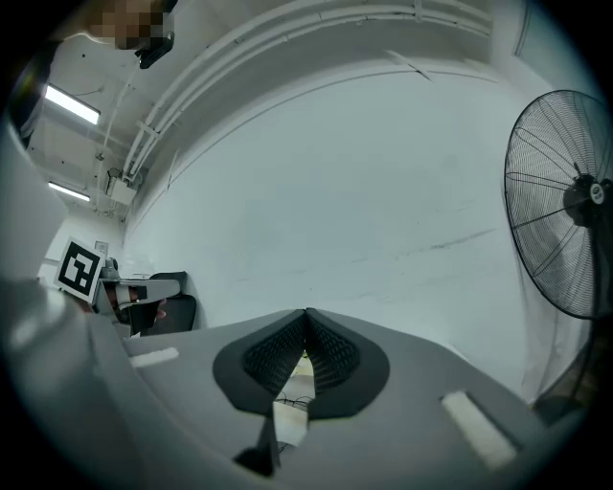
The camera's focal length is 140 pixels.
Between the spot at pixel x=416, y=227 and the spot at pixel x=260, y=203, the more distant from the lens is the spot at pixel x=260, y=203.
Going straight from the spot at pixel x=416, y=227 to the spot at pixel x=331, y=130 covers 54.7 centimetres.
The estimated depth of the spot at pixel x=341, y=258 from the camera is 46.0 centimetres.
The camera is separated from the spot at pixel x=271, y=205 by 59.6 centimetres.
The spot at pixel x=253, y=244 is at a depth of 59.1 centimetres.
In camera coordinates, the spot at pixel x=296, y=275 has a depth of 50.1 centimetres.
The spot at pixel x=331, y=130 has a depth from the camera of 56.8 centimetres.
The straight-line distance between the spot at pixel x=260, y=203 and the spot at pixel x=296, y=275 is 35.7 centimetres.
